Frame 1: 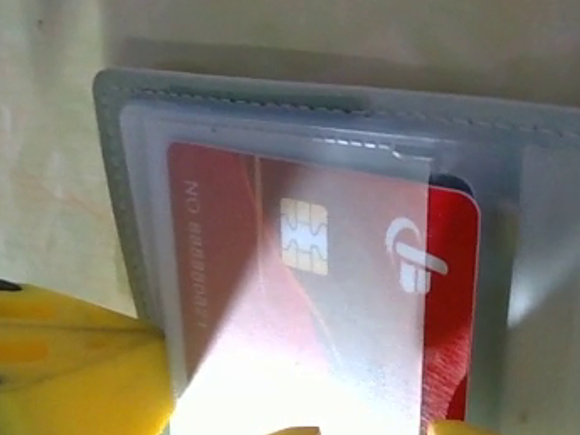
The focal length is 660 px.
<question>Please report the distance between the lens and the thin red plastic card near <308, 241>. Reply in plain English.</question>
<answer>It's roughly 0.099m from the lens.</answer>
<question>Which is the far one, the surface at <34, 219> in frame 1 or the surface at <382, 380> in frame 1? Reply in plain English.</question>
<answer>Probably the surface at <34, 219> in frame 1.</answer>
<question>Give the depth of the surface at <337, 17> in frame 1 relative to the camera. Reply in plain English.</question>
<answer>About 0.096m from the camera.</answer>
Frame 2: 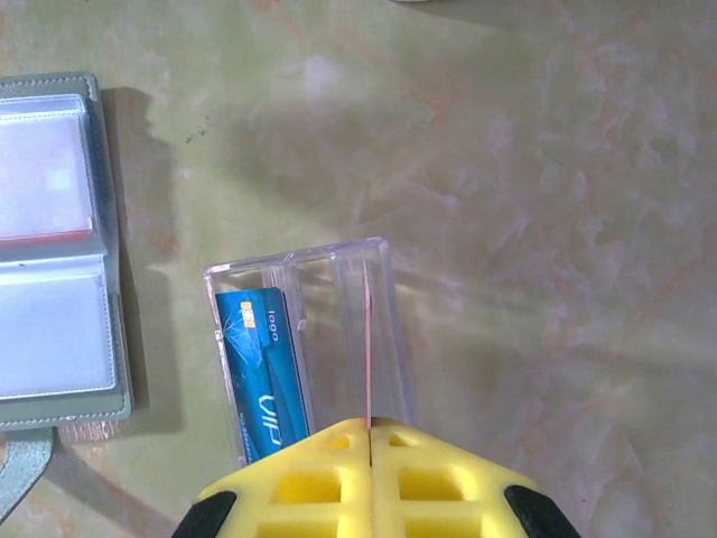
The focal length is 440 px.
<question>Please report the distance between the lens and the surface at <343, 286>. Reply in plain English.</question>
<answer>Estimated at 0.206m.</answer>
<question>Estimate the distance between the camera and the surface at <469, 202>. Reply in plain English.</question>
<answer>Close to 0.207m.</answer>
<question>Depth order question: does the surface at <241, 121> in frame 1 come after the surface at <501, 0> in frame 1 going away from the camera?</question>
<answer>yes</answer>
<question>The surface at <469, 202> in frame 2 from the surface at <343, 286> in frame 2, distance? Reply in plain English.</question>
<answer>I'd say 0.072m.</answer>
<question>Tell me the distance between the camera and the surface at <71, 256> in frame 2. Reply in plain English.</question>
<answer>I'd say 0.193m.</answer>
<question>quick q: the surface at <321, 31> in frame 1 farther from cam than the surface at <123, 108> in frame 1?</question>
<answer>no</answer>
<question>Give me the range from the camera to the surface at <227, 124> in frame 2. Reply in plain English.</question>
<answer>0.203m.</answer>
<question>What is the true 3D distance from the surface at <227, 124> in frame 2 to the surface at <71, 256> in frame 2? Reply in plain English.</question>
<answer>Approximately 0.092m.</answer>
